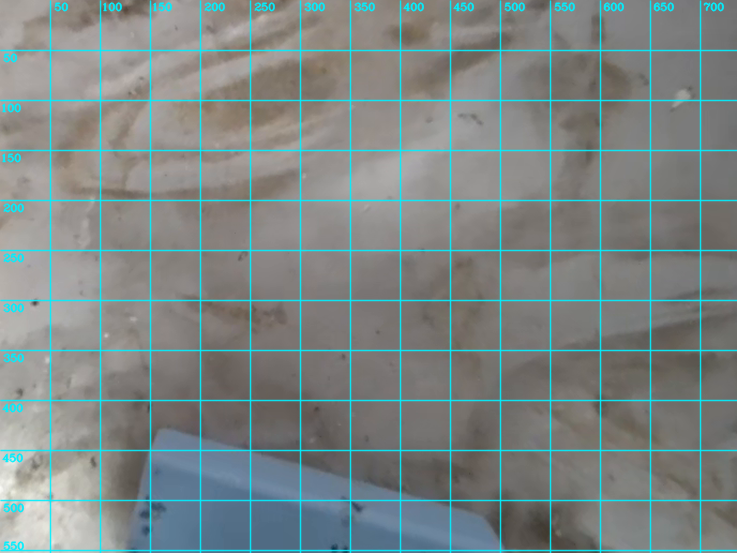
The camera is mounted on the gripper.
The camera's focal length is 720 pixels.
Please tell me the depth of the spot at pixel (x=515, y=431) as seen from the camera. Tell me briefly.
140 mm.
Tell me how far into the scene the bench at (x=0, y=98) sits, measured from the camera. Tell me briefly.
Approximately 121 mm.
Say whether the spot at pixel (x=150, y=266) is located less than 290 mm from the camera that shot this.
yes
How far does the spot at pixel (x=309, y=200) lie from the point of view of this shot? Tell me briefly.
Looks like 131 mm.
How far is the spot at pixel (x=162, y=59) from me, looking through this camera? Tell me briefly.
Approximately 125 mm.
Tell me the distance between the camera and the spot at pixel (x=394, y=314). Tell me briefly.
135 mm.
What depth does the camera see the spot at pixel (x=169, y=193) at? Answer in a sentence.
The depth is 127 mm.
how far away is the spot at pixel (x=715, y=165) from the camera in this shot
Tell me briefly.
Maybe 140 mm.
